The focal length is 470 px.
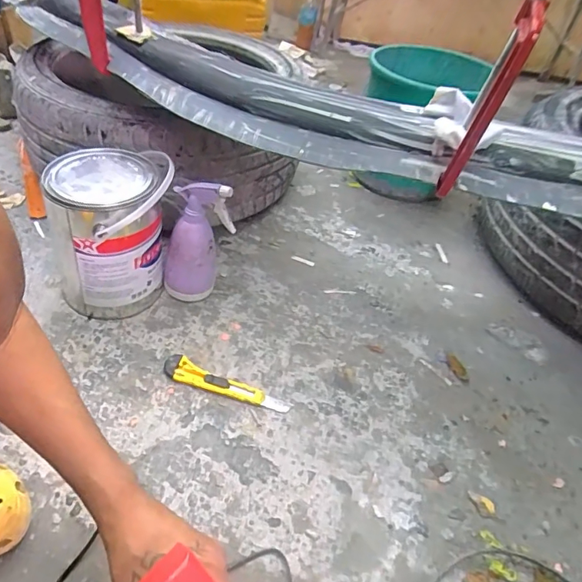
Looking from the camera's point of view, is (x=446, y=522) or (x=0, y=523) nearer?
(x=0, y=523)

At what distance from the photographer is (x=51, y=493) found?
0.515 metres

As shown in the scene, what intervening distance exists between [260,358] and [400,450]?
0.221m

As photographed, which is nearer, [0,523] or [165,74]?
[0,523]

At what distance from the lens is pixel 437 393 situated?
2.387 feet

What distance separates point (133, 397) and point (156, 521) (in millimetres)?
284

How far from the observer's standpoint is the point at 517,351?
2.710ft

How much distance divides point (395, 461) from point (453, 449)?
0.282ft

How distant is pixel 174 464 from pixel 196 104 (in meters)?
0.465

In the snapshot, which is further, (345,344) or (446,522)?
(345,344)

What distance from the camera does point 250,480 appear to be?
571 millimetres

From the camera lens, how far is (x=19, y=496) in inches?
18.78

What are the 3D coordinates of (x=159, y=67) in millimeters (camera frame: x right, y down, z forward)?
(-195, -330, 662)

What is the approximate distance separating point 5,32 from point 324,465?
4.821 ft

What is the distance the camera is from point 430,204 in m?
1.113

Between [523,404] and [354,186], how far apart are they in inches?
23.04

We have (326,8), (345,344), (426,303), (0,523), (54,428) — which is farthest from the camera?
(326,8)

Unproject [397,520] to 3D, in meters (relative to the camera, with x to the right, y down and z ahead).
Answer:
(0.117, 0.263, 0.583)

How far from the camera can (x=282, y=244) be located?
0.921 meters

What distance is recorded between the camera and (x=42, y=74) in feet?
2.499

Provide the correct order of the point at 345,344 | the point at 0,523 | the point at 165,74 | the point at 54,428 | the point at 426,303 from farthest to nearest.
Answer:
1. the point at 426,303
2. the point at 345,344
3. the point at 165,74
4. the point at 0,523
5. the point at 54,428

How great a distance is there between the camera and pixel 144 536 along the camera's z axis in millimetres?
351

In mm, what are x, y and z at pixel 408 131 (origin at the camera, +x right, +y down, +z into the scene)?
(137, -193, 590)
